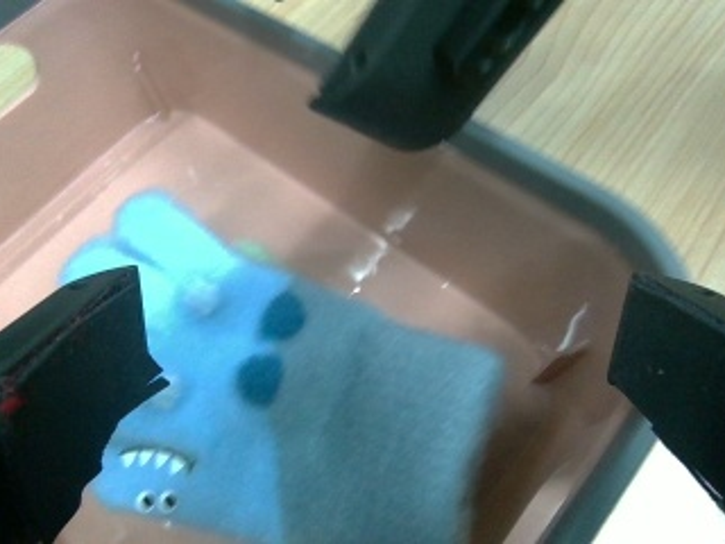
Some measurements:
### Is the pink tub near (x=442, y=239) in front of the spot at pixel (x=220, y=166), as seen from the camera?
Yep

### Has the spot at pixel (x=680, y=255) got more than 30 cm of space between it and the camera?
Nope

